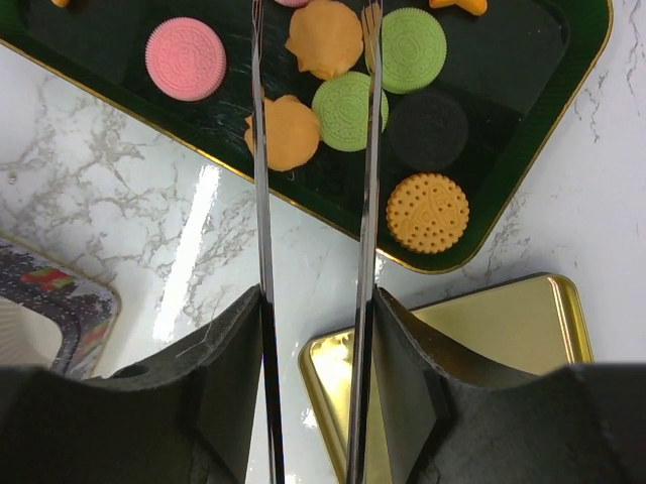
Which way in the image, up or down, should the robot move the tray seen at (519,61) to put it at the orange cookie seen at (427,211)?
Down.

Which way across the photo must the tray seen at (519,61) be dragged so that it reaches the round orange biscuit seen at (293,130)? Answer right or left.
Left.

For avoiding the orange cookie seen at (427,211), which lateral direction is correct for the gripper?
Left.

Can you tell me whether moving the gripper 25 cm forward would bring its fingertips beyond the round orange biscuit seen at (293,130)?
Yes.

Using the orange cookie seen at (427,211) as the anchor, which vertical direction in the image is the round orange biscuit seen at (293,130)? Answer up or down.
Up.

